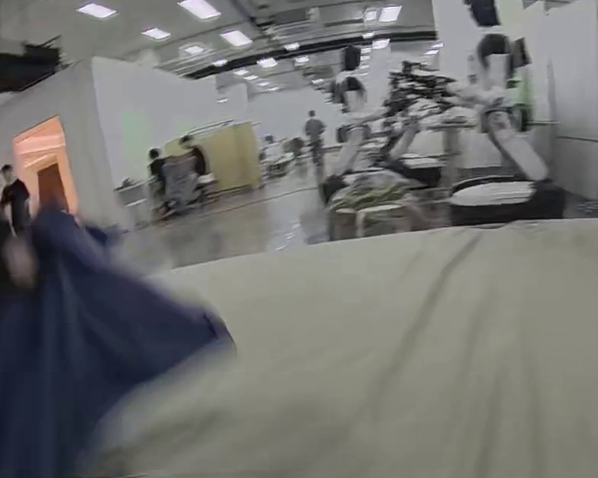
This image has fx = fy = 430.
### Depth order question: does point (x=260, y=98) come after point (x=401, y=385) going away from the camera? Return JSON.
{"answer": true}

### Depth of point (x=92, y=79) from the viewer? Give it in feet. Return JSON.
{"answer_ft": 21.1}

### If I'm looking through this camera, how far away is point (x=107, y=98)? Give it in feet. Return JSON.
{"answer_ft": 21.7}

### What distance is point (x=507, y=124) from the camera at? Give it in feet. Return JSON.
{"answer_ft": 7.8}

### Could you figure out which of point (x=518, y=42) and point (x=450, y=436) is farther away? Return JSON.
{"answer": "point (x=518, y=42)"}

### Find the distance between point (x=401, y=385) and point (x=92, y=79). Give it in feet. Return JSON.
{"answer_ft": 24.6}

